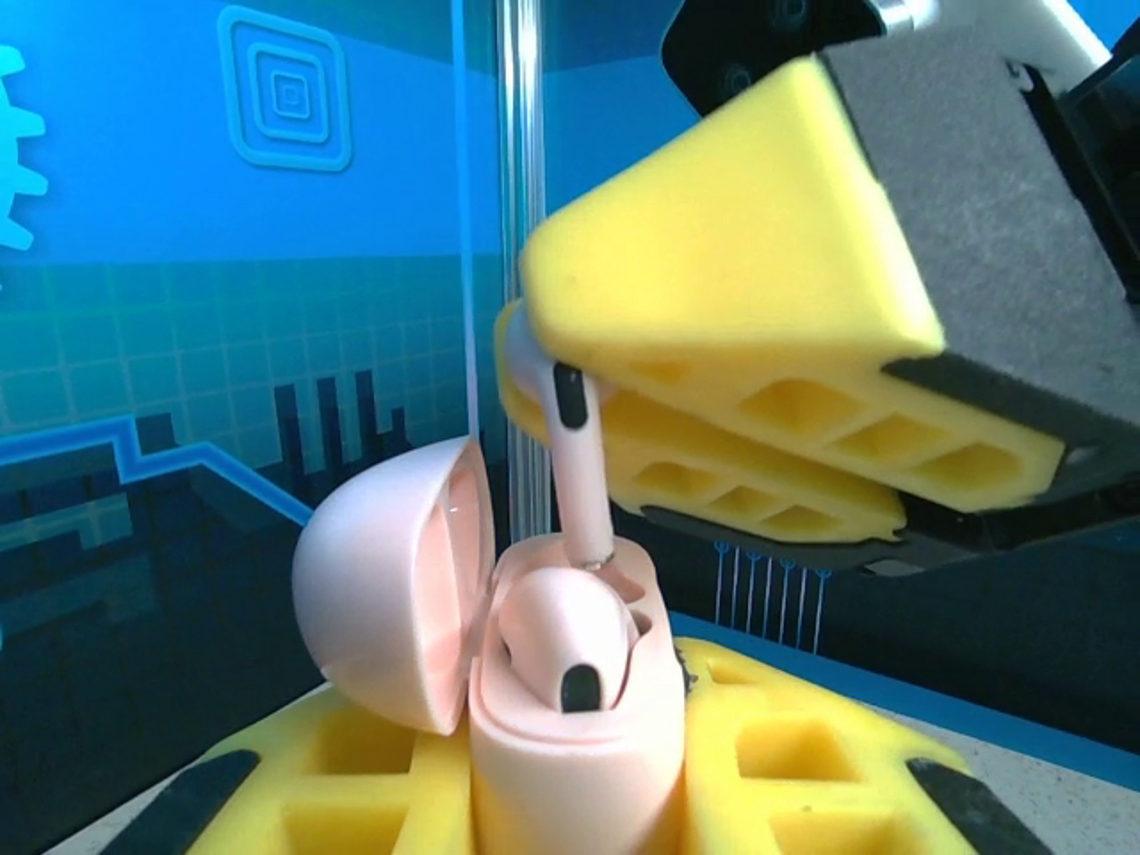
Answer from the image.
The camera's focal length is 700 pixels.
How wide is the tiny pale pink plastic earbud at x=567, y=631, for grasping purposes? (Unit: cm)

1.2

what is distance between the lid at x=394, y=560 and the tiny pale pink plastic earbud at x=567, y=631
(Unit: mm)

16

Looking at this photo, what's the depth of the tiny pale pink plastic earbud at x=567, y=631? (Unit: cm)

6.0

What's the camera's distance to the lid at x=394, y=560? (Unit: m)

0.058

